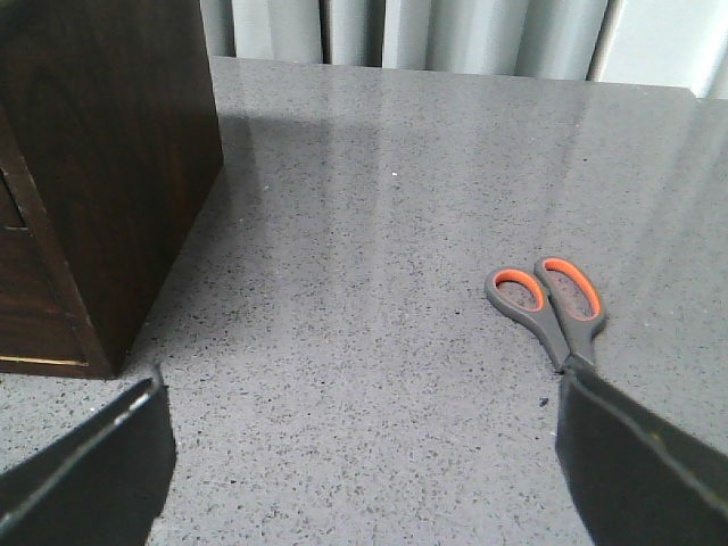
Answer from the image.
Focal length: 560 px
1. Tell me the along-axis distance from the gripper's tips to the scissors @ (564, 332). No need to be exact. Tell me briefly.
The remaining forward travel before the fingers are even with the scissors @ (564, 332) is 23 centimeters.
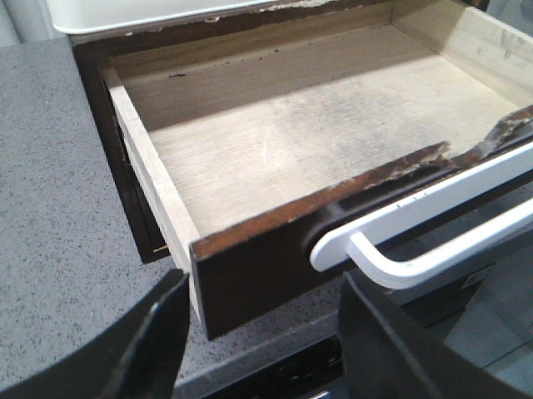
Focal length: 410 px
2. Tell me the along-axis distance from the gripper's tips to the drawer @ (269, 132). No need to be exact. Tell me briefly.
The remaining forward travel before the fingers are even with the drawer @ (269, 132) is 22 centimeters.
